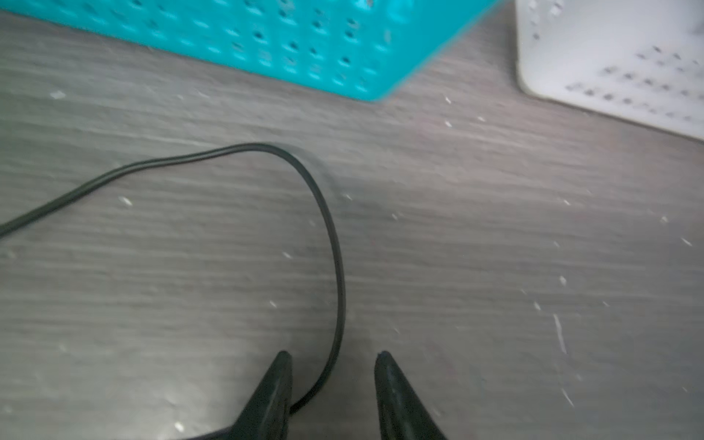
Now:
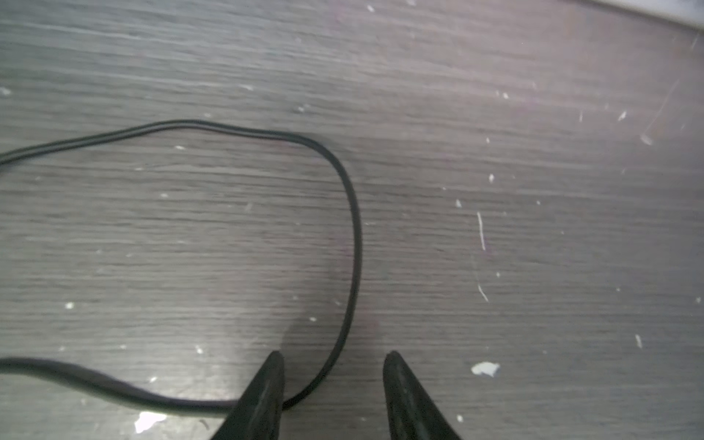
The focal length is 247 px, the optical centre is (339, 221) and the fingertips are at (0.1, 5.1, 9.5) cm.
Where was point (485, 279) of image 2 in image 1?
[568, 383]
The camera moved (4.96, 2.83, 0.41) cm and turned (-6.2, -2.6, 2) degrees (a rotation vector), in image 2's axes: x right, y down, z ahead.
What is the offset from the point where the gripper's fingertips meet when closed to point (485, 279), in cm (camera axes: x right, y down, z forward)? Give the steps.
Same point in image 1: (568, 383)
Lens distortion: small
Corrected for the turn = (568, 383) rotated by (6.2, 2.6, -2) degrees = (580, 345)
Shift in x = 580 - 485 = 95 px
Pixels from centre = 580 - 339 = 241 px
Depth = (focal length * move right - pixels from centre * move ahead) / shift = (247 * 4.96 - 241 * 0.41) / 95 = (1225.12 - 98.81) / 95 = 1126.31 / 95 = 11.9 cm
Right of the camera: about 7.1 cm
Down from the camera: about 2.6 cm
From the fingertips = (right, down, depth) - fingertips = (7.1, 2.6, 11.9) - (0.1, 5.1, 9.5) = (7.0, -2.5, 2.4) cm
Between the fingers? no
